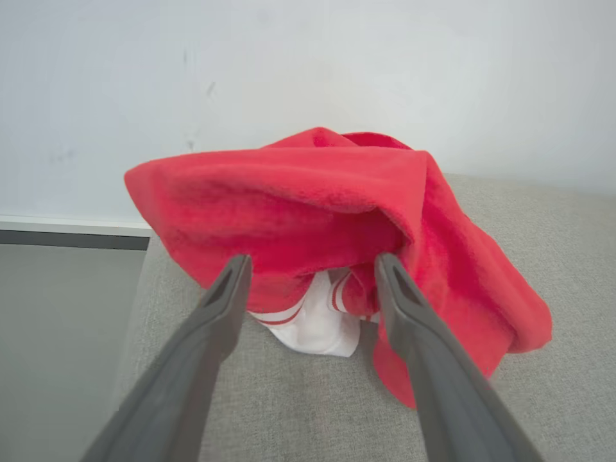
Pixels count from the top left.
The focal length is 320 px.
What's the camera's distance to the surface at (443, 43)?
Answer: 40.1cm.
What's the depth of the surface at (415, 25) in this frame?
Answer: 38.8cm.
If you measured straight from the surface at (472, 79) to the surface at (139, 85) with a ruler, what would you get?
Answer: 45.3cm.
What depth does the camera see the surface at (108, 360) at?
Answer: 46.2cm.
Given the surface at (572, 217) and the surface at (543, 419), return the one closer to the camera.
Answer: The surface at (543, 419).
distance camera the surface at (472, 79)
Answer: 43.3cm.
